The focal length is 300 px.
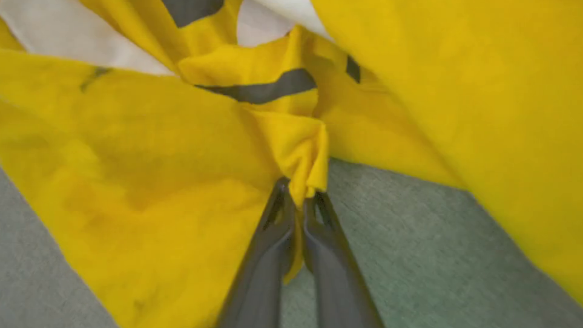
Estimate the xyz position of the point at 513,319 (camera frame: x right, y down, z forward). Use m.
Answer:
(0.083, 0.059, 0.111)

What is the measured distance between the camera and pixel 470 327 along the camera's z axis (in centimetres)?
11.1

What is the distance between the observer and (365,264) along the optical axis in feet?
0.376

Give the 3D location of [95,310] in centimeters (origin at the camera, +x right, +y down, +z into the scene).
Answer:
(-8.1, 6.1, 12.7)

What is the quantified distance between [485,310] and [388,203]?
2.10 inches

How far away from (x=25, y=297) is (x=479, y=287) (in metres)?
0.187

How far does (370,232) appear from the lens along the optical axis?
11.5 centimetres

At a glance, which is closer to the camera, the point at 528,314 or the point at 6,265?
the point at 528,314

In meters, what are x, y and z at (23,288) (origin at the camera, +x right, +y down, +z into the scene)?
(-0.117, 0.055, 0.131)

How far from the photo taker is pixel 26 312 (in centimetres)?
13.1

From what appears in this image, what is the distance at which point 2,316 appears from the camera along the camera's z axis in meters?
0.133

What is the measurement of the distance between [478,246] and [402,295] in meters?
0.034

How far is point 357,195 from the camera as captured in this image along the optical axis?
0.380 feet

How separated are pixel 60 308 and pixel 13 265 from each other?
2.9 centimetres

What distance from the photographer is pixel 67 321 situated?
12.9 cm

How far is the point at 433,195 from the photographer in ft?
0.375

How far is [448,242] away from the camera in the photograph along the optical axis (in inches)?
4.45

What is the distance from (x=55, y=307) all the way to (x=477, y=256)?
173 millimetres
